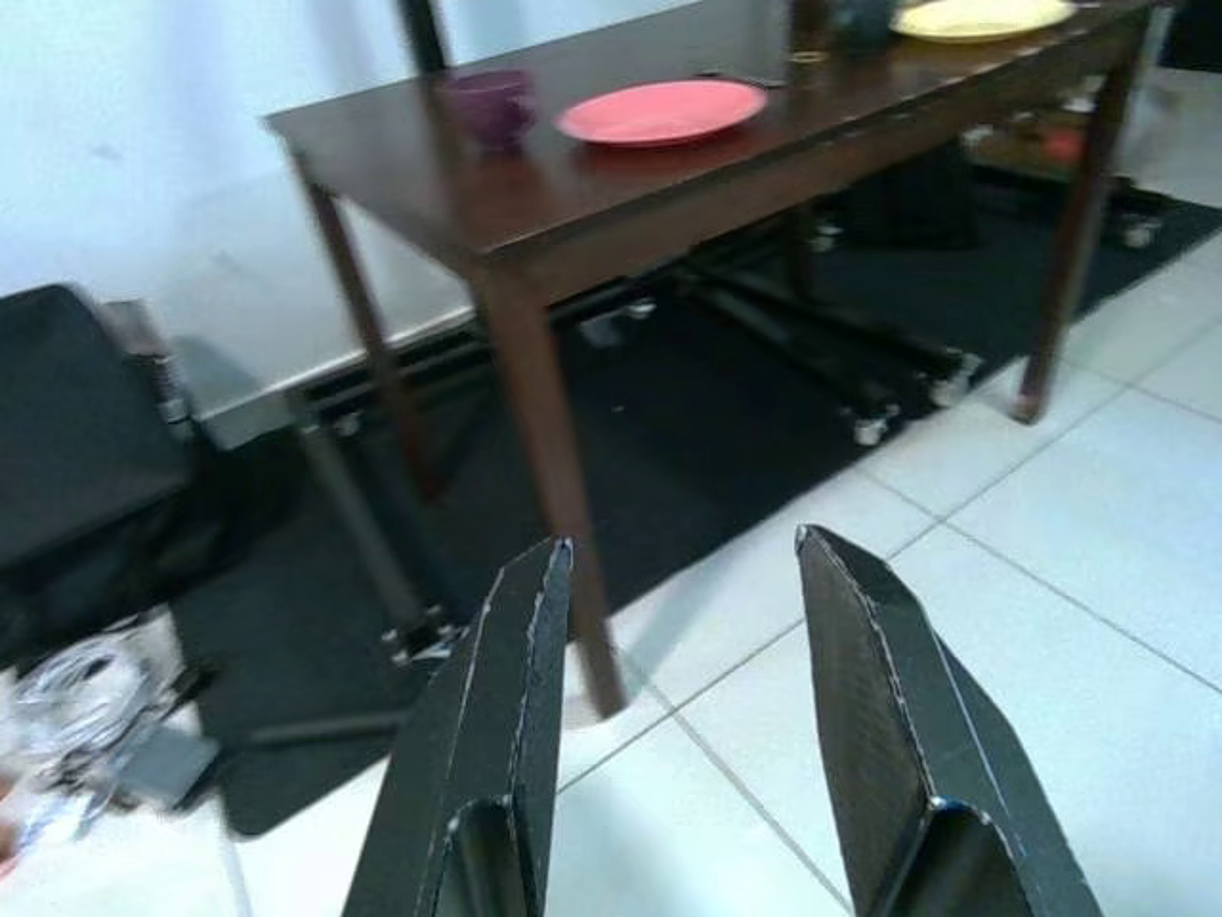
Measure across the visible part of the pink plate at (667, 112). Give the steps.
Real size ≈ 20.6 cm
Edges: (556, 124), (765, 103)
Apparent size = √((765 − 556)² + (124 − 103)²) = 210 px
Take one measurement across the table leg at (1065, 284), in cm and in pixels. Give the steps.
Real size ≈ 56.0 cm
Edges: (1030, 423), (1121, 64)
Apparent size = √((1121 − 1030)² + (423 − 64)²) = 370 px
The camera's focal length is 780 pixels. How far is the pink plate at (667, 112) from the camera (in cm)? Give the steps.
Depth = focal length × real size ÷ apparent size = 780 × 20.6 ÷ 210 = 76.5 cm
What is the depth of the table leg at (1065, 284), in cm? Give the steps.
Depth = focal length × real size ÷ apparent size = 780 × 56.0 ÷ 370 = 118.1 cm
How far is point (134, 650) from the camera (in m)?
1.165
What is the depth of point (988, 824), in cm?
6.5
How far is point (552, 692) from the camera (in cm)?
8.6
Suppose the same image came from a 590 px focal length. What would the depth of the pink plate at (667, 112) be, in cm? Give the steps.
Depth = focal length × real size ÷ apparent size = 590 × 20.6 ÷ 210 = 57.9 cm
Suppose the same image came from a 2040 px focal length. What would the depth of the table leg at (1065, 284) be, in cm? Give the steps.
Depth = focal length × real size ÷ apparent size = 2040 × 56.0 ÷ 370 = 308.8 cm
